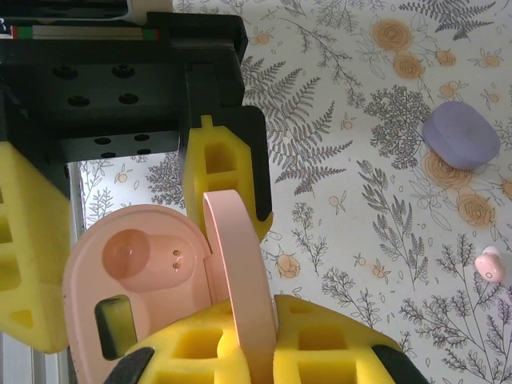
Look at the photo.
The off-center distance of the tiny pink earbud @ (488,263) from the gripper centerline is 0.170 meters right.
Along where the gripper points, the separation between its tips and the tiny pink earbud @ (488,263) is 0.113 meters.
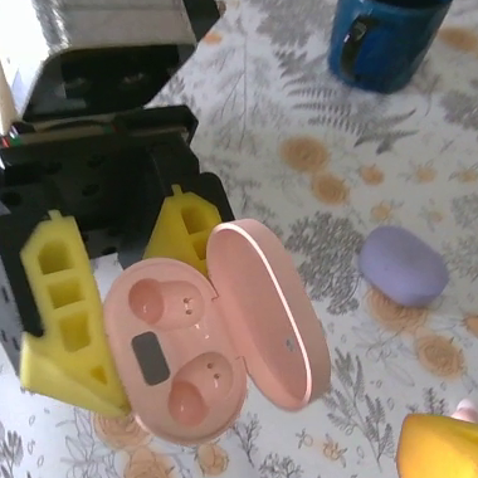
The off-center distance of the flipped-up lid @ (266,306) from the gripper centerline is 0.024 meters right.
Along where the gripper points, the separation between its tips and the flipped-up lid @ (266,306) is 0.060 meters.
